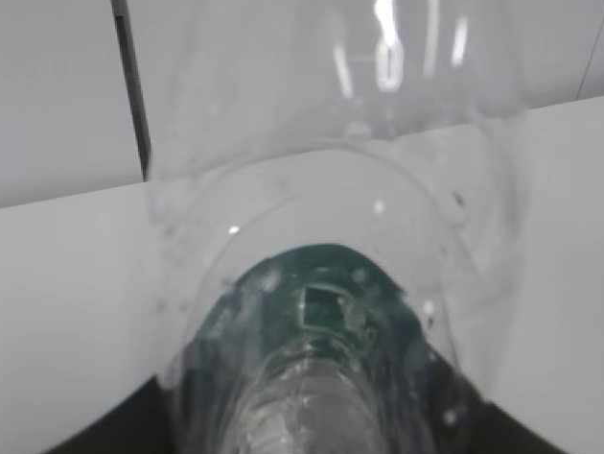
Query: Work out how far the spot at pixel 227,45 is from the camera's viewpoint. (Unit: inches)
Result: It's roughly 10.7in from the lens.
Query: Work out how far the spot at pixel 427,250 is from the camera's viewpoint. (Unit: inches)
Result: It's roughly 9.5in from the lens.
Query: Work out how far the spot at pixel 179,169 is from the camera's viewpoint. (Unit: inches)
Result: It's roughly 11.6in from the lens.
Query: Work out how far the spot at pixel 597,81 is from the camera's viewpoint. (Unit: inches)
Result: It's roughly 17.2in from the lens.
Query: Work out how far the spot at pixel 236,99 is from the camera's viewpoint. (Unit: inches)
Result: It's roughly 11.5in from the lens.
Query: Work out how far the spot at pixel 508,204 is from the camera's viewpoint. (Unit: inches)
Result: It's roughly 11.0in from the lens.
